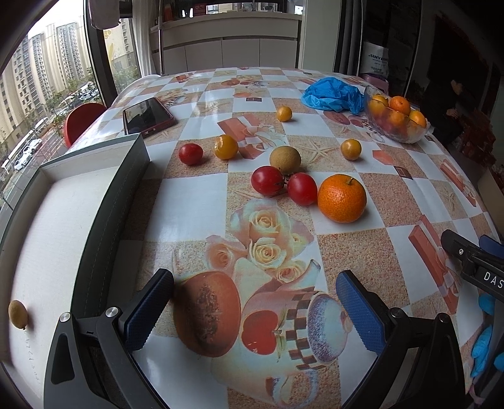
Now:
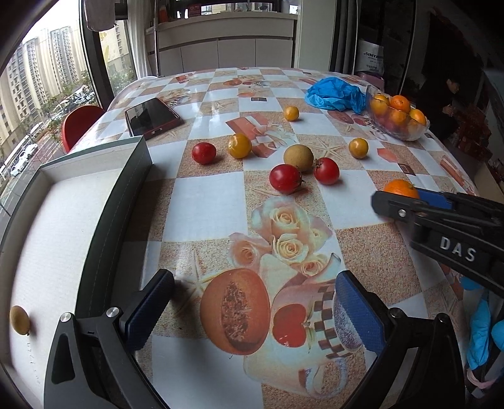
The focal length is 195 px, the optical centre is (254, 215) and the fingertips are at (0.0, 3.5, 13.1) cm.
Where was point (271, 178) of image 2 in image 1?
[253, 180]
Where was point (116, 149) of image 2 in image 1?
[114, 147]
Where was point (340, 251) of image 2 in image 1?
[321, 258]
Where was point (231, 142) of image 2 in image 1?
[216, 144]
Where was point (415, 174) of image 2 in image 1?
[412, 178]
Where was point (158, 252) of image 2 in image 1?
[140, 251]
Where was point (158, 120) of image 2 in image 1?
[153, 119]
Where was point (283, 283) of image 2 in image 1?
[256, 289]
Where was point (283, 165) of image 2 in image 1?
[265, 167]
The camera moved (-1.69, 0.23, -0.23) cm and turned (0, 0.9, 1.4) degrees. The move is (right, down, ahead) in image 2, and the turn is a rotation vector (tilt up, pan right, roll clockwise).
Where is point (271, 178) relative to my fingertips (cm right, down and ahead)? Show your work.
Match in image 1: (253, 180)
Lens distortion: small
Without the rotation = (253, 180) rotated by (0, -0.9, -1.4) degrees = (249, 180)
Parallax in x = 249 − 271 = -22 px
Pixels from centre = 249 − 254 = -5 px
Depth = (focal length × move right − pixels from centre × move ahead) / parallax = (195 × (-1.69) − (-5) × (-0.23)) / (-22) = (-329.55 − 1.15) / (-22) = -330.7 / (-22) = 15.0 cm
Right of the camera = (x − centre x) × depth / focal length = (271 − 254) × 15.0 / 195 = 1.3 cm
Down from the camera = (y − centre y) × depth / focal length = (178 − 215) × 15.0 / 195 = -2.8 cm
Offset = (right, down, depth) − fingertips = (1.3, -2.8, 15.0) − (0.0, 3.5, 13.1) = (1.3, -6.3, 1.9) cm
If I closed now, would that point be between the fingertips? no
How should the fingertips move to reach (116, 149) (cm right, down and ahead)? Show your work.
Match in image 1: (114, 147)
Lens distortion: too large to triangulate
Depth ≈ 15.7 cm
Right of the camera ≈ -14.4 cm
Down from the camera ≈ -6.8 cm
Offset = (right, down, depth) − fingertips = (-14.4, -6.8, 15.7) − (0.0, 3.5, 13.1) = (-14.4, -10.3, 2.6) cm
If I closed now, would that point be between the fingertips? no
